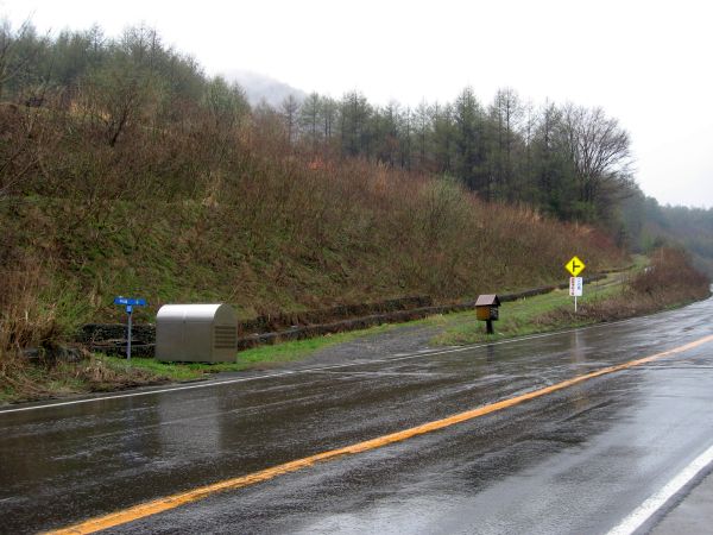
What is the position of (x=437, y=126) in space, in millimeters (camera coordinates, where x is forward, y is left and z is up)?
(74875, -8757, 15150)

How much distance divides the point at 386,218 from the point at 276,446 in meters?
28.9

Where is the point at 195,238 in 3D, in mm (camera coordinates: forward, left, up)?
(23328, 5397, 976)

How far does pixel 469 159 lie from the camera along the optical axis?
244ft

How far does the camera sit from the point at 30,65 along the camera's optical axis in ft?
63.0

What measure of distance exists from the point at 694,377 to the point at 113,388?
32.0ft

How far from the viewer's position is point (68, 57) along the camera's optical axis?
55875mm

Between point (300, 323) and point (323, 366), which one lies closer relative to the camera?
point (323, 366)

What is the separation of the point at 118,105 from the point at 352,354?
508 inches

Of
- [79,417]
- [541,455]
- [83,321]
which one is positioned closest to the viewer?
[541,455]

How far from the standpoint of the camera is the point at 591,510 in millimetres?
4906

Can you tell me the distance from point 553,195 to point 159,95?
57781mm

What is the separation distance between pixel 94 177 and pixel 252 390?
494 inches

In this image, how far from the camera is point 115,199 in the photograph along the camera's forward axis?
21.7m

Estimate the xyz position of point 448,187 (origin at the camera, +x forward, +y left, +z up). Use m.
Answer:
(39.88, -5.28, 4.60)

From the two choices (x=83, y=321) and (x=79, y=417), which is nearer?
(x=79, y=417)

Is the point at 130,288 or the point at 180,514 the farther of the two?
the point at 130,288

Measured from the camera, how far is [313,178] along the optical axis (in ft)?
104

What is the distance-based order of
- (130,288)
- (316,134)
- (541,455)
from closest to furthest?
(541,455) → (130,288) → (316,134)

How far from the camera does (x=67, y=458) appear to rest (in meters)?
6.58

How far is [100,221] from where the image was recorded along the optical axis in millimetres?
20203

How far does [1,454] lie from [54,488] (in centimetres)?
157

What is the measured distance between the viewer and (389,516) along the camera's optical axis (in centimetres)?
482
